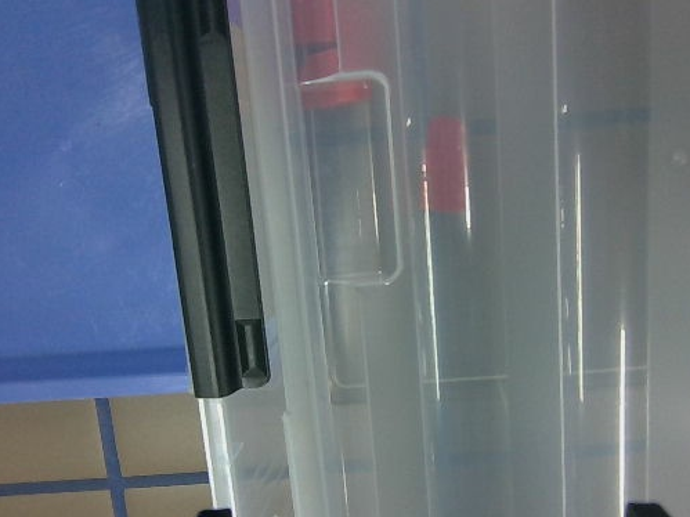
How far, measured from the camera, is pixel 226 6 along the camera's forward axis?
25.5cm

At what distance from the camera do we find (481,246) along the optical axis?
0.431 metres

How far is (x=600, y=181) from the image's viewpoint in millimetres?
421

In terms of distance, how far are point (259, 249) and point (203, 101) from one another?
0.207 ft

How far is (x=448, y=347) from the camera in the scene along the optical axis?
1.454 feet

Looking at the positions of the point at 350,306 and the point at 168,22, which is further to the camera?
the point at 350,306

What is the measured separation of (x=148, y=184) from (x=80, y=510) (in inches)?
9.85

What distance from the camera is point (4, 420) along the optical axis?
468 millimetres

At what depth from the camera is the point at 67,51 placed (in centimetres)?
42.2

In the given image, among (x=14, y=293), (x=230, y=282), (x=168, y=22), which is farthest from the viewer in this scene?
(x=14, y=293)

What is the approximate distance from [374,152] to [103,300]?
0.211 metres

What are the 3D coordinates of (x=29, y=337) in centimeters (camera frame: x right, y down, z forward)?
(-21.9, 5.6, 45.5)

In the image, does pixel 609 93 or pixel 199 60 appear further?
pixel 609 93

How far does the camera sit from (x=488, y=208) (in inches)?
16.79

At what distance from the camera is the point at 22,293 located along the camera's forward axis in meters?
0.450

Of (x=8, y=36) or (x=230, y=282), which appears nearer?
(x=230, y=282)

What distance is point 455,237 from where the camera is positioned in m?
0.430

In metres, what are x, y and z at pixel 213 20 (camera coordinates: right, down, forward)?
(-0.050, -0.092, 0.255)

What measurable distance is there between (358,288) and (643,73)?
231mm

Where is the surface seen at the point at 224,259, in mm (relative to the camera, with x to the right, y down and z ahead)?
(-49, 0, 266)

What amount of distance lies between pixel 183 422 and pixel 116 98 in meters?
0.225

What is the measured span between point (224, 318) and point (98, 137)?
221 millimetres

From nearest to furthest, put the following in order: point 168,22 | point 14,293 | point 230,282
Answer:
1. point 168,22
2. point 230,282
3. point 14,293
